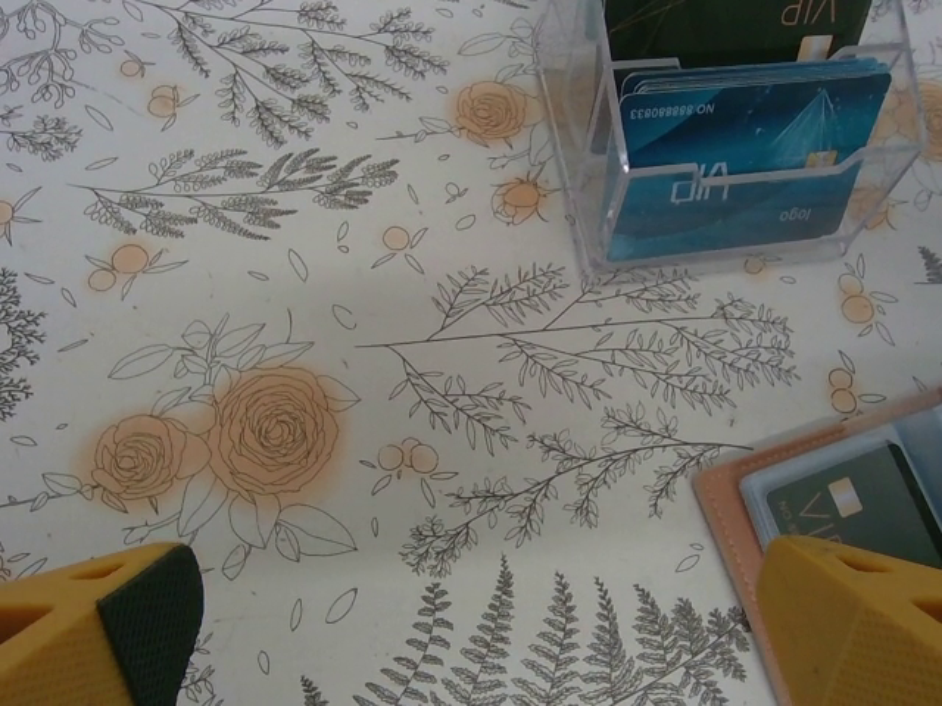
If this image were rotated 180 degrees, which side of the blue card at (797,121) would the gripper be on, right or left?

right

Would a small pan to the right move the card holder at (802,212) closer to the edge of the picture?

no

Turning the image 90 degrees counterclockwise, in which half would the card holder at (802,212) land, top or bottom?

top

